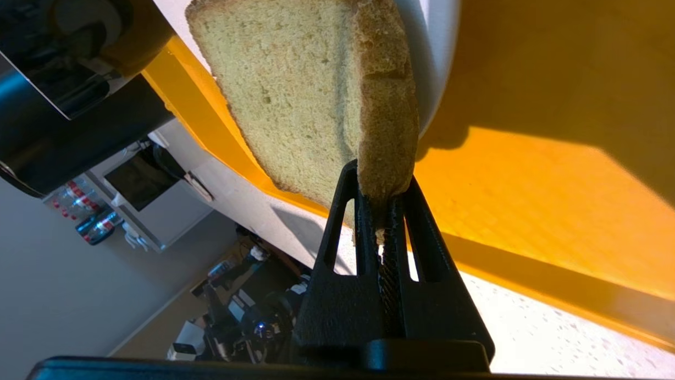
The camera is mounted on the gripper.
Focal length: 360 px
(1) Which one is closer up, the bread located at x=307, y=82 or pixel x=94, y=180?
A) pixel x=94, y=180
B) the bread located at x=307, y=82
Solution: B
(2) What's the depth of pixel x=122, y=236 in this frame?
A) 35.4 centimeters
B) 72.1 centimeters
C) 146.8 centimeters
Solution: C
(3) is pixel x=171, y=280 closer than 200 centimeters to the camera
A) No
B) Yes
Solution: B
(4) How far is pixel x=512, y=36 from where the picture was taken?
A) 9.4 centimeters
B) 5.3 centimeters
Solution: A
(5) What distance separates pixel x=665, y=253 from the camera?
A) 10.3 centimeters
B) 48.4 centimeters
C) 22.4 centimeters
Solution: A
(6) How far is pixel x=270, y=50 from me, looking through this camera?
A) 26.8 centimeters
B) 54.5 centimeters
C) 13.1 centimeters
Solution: C
